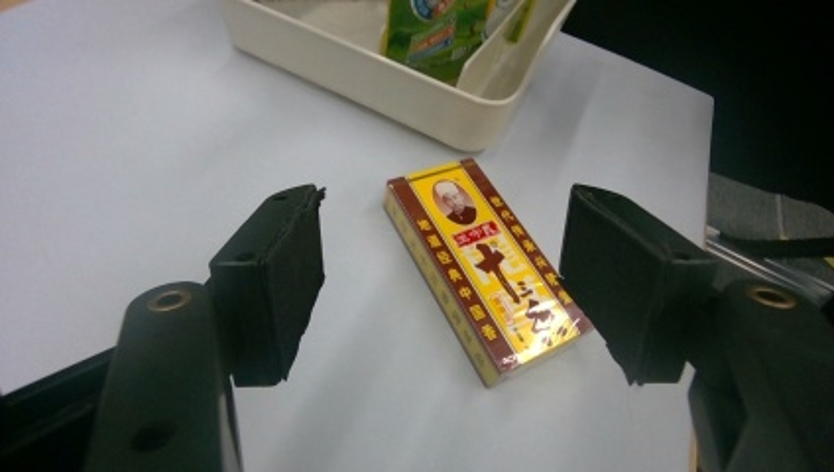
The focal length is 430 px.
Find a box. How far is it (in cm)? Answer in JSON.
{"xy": [516, 319], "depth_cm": 20.4}
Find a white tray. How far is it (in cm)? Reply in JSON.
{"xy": [313, 36], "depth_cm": 26.8}
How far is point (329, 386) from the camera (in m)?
0.19
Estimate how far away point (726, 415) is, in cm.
6.5
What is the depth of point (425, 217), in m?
0.23
